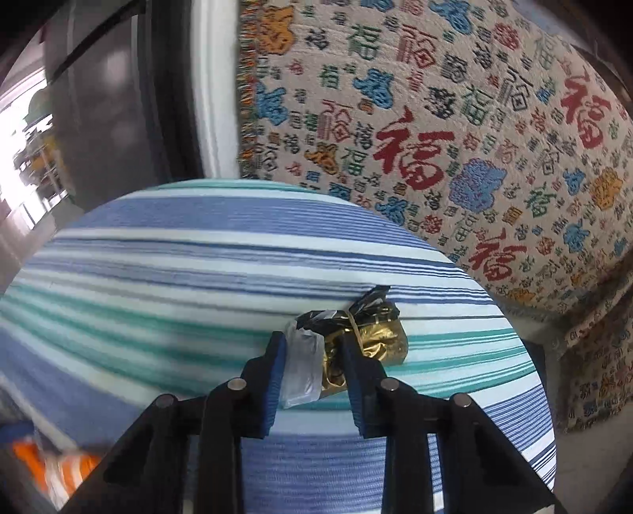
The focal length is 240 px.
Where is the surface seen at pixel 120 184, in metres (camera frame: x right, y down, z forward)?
(-0.527, -0.241, 0.483)

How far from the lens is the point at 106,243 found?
17.0 centimetres

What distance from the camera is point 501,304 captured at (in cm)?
45.2

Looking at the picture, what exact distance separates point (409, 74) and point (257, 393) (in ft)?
1.188

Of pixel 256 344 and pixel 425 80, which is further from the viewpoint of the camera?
pixel 425 80

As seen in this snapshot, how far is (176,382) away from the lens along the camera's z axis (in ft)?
0.381

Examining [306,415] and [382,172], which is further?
[382,172]

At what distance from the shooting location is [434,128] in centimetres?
26.4

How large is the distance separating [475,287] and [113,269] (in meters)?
0.321

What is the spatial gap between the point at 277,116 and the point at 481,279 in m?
0.500

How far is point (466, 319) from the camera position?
0.546 feet

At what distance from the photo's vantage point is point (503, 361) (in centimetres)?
14.4

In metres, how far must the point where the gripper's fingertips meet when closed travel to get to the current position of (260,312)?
0.043

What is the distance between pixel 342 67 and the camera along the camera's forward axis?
24.0 centimetres

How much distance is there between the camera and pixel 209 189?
0.747 ft

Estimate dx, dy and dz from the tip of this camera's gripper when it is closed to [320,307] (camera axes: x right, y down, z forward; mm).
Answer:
(4, -13, 31)

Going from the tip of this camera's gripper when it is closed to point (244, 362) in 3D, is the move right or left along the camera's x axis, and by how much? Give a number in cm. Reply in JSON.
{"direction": "left", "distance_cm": 4.1}

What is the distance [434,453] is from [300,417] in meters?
0.088

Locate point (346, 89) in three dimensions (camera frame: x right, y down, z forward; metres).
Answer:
(0.048, -0.254, 0.265)

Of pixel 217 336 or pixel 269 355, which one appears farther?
pixel 217 336

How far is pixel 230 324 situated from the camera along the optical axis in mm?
145

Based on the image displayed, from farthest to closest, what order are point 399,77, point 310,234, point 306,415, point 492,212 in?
point 492,212
point 399,77
point 310,234
point 306,415

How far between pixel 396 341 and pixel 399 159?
29.5 centimetres

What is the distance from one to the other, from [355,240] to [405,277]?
52 mm

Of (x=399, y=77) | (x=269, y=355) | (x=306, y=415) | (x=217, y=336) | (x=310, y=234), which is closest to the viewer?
(x=269, y=355)

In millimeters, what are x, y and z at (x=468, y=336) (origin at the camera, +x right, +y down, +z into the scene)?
(121, 50, 157)

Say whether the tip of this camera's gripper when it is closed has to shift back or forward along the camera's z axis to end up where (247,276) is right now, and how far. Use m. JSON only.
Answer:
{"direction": "forward", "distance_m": 0.039}
